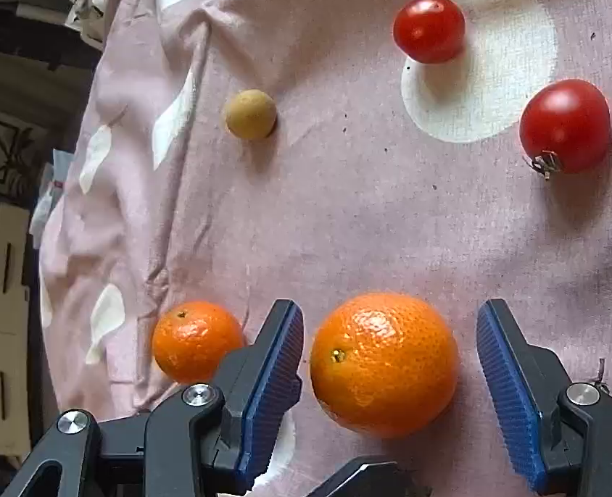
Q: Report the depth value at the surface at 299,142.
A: 216 millimeters.
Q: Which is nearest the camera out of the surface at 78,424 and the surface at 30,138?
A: The surface at 78,424.
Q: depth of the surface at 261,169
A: 232 millimeters.
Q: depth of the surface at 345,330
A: 121 millimeters.
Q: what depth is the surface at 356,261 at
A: 179 millimeters.
